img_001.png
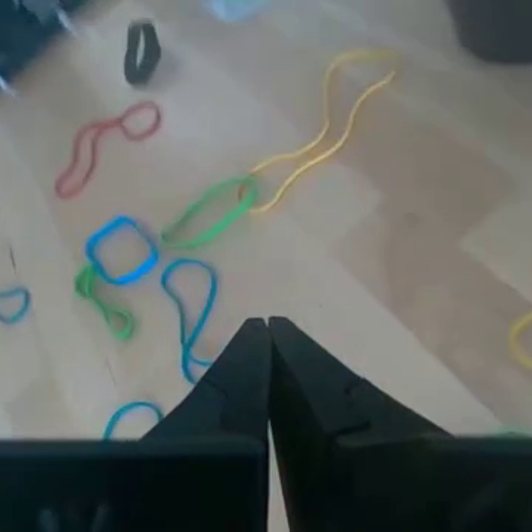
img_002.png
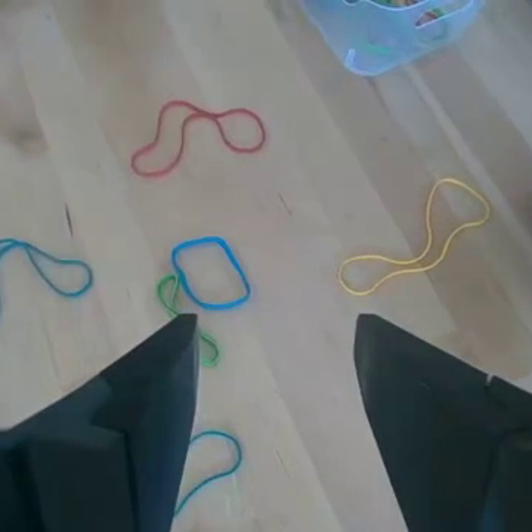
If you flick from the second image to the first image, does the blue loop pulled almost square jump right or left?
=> left
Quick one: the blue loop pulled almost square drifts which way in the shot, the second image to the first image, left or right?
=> left
